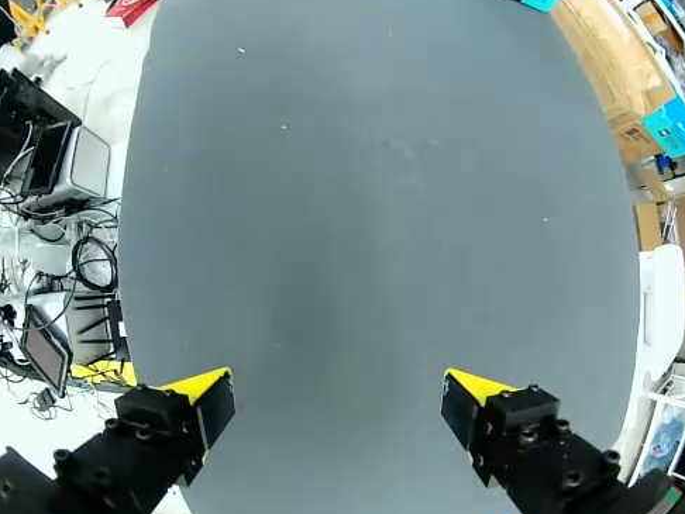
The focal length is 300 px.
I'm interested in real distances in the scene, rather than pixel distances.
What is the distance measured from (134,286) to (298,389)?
0.560ft

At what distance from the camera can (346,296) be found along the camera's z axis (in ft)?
0.78

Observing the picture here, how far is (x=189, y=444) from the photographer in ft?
0.23

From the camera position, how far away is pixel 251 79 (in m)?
0.24

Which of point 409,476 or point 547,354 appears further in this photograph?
point 547,354

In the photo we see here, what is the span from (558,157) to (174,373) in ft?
1.59

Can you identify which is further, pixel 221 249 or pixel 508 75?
pixel 508 75

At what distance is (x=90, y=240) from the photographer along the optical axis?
74.2 centimetres

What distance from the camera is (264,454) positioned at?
21.8cm

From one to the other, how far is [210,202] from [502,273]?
0.28 m

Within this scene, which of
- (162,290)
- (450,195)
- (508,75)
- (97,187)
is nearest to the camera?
(162,290)

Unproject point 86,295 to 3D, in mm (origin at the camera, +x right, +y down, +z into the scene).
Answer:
(-826, 121, 686)

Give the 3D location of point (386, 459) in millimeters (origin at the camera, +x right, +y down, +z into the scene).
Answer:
(44, 192, 231)

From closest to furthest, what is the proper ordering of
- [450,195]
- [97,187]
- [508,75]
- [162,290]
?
1. [162,290]
2. [450,195]
3. [508,75]
4. [97,187]

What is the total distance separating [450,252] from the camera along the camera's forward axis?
0.25 m

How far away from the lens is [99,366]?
0.78 metres

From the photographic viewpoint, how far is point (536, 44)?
12.06 inches

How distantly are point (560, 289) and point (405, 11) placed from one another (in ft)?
1.26

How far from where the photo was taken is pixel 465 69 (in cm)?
27.4

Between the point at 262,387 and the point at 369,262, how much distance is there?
5.45 inches

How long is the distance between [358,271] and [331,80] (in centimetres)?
18.4

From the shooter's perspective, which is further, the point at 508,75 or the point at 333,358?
the point at 508,75

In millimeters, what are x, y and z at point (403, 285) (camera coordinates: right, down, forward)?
(52, 24, 245)
